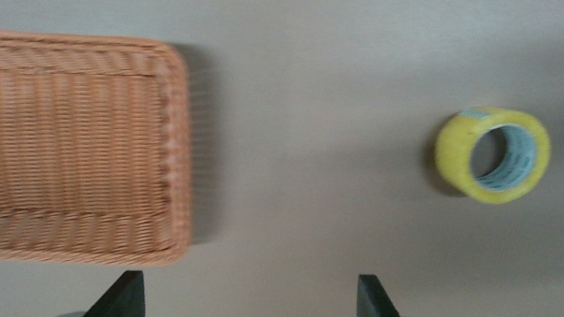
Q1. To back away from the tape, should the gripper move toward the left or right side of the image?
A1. left

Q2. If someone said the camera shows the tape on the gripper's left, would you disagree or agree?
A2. disagree

